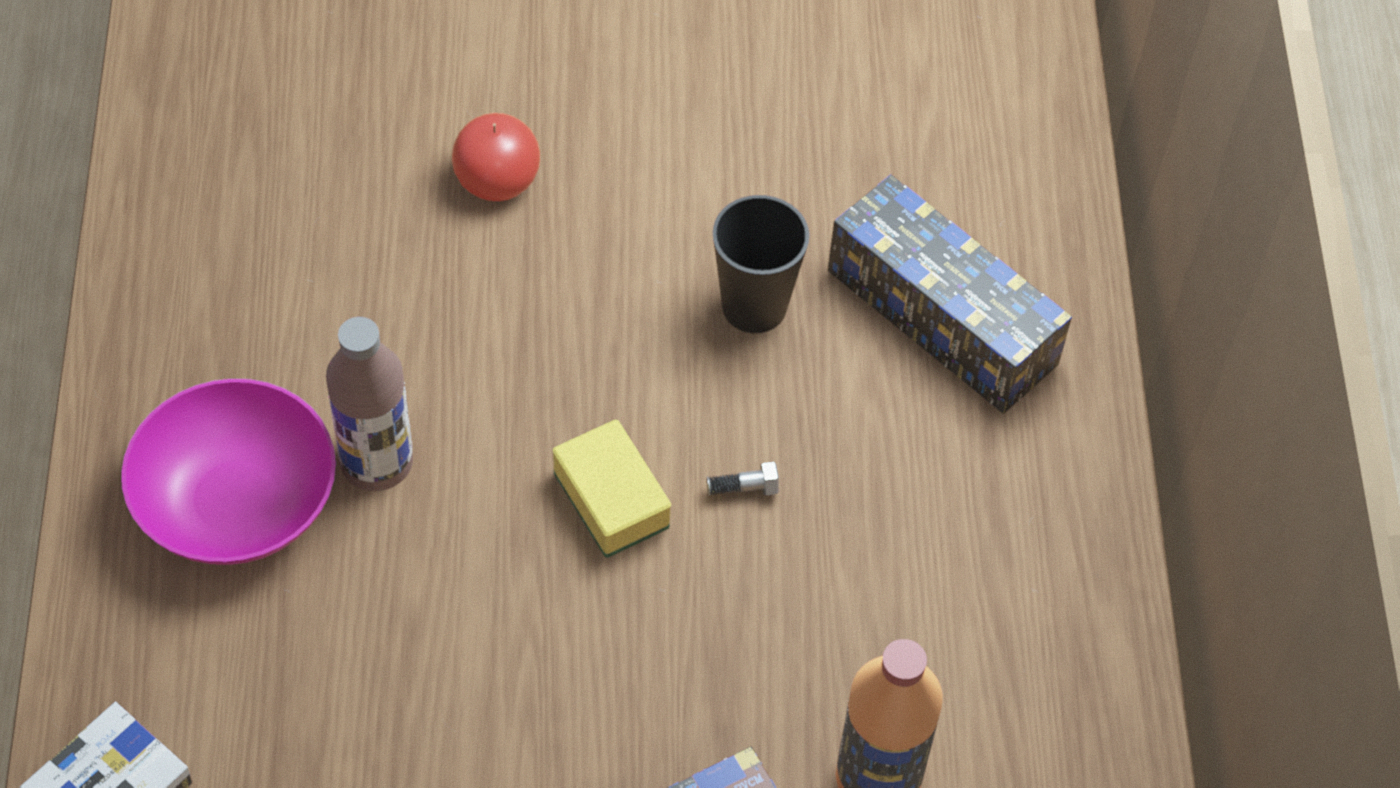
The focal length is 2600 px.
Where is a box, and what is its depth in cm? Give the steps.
Pixel: (948, 293)
Edges: (847, 210), (1047, 373)
Size in the image = √((1047 - 847)² + (373 - 210)²) = 258 px
Actual size ≈ 21.0 cm
Depth = focal length × actual size / size in the image = 2600 × 21.0 / 258 = 211.6 cm
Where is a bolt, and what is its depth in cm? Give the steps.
Pixel: (746, 481)
Edges: (706, 480), (778, 478)
Size in the image = √((778 - 706)² + (480 - 478)²) = 72 px
Actual size ≈ 5.7 cm
Depth = focal length × actual size / size in the image = 2600 × 5.7 / 72 = 205.8 cm
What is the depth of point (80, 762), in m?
1.900
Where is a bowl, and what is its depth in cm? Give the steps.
Pixel: (228, 471)
Edges: (122, 472), (334, 472)
Size in the image = 334 - 122 = 212 px
Actual size ≈ 16.3 cm
Depth = focal length × actual size / size in the image = 2600 × 16.3 / 212 = 199.9 cm
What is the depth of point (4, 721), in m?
2.635
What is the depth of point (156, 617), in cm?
199.7
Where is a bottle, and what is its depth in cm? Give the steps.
Pixel: (369, 408)
Edges: (331, 408), (405, 399)
Size in the image = √((405 - 331)² + (408 - 399)²) = 75 px
Actual size ≈ 5.6 cm
Depth = focal length × actual size / size in the image = 2600 × 5.6 / 75 = 194.1 cm
